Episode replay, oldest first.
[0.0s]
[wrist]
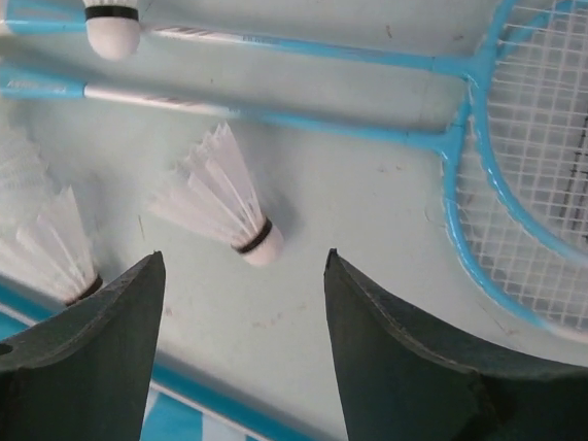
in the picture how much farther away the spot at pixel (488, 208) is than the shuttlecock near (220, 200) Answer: 4.1 cm.
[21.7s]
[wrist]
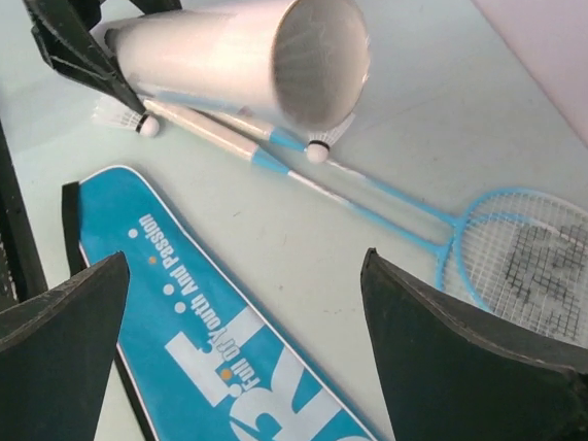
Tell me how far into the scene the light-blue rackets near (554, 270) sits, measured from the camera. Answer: 55.5 cm.
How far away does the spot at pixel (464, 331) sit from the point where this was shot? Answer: 9.0 cm.
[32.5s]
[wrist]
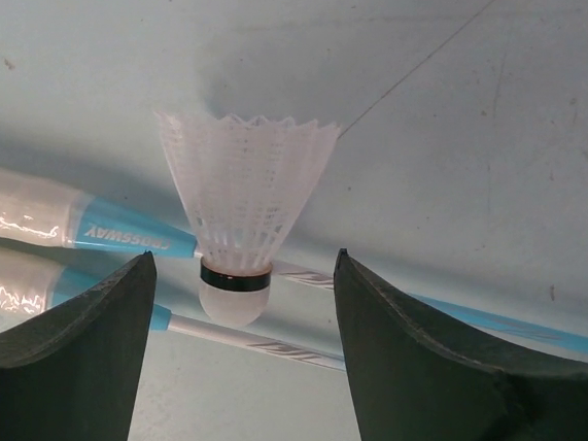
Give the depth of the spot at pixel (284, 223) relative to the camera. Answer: 15.2 cm.
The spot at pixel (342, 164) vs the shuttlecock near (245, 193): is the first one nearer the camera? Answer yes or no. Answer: No.
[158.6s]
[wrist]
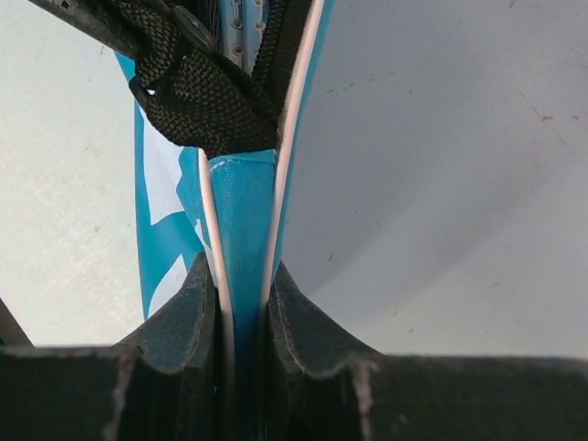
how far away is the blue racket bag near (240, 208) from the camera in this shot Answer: 9.8 cm.
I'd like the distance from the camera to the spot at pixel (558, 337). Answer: 33.0 cm.
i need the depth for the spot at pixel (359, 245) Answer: 32.3 cm.
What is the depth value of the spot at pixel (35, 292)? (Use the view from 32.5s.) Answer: 16.7 cm.
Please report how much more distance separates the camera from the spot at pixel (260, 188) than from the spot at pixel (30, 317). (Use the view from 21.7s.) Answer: 47.1 cm.
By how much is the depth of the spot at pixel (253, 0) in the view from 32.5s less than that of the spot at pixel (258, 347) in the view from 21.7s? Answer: 30.7 cm.
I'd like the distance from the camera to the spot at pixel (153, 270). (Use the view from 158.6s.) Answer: 18.1 cm.
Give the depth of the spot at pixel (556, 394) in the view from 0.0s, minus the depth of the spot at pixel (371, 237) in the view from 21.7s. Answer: -50.5 cm.
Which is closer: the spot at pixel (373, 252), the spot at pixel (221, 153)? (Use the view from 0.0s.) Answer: The spot at pixel (221, 153).
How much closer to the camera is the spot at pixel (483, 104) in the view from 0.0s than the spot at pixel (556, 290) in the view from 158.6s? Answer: 8.9 cm.
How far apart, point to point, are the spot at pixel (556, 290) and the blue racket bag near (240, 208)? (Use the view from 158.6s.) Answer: 30.9 cm.
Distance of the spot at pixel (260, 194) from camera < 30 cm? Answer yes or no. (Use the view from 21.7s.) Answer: No.
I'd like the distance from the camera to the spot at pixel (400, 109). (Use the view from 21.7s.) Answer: 61.8 cm.
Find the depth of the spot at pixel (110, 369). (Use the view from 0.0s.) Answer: 8.8 cm.
